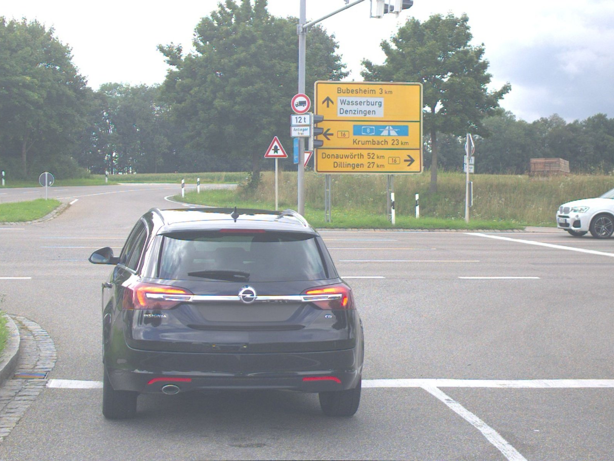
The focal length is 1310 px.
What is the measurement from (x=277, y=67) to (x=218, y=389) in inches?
2439

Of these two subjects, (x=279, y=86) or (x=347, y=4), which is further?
(x=279, y=86)

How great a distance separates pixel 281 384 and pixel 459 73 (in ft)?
161

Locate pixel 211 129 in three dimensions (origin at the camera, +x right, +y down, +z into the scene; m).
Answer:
(-5.15, -5.41, 70.71)

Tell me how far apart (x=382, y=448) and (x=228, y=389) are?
1.05 metres

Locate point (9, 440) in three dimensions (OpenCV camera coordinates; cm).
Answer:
(-188, 131, 827)

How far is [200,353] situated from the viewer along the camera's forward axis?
8.32 m

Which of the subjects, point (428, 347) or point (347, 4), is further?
point (347, 4)

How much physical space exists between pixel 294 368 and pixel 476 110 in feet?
161

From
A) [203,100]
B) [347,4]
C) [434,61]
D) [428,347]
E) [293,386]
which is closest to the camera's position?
[293,386]

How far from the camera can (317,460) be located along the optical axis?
8.05 meters

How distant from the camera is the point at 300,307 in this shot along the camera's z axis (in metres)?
8.43

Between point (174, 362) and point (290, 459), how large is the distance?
3.13 feet

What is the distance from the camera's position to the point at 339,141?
4030 cm

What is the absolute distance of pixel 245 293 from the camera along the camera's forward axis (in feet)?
27.4

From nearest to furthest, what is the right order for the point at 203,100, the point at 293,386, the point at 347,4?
the point at 293,386
the point at 347,4
the point at 203,100

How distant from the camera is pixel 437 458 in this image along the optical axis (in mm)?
8044

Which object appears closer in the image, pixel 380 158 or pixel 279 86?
pixel 380 158

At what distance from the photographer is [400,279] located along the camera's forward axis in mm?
22639

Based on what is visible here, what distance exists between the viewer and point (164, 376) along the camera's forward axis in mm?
8330

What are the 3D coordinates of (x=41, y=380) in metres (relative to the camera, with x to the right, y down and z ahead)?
(-2.27, 1.27, 11.21)

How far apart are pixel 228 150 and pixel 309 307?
62.7 m

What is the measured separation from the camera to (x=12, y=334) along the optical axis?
1272 cm
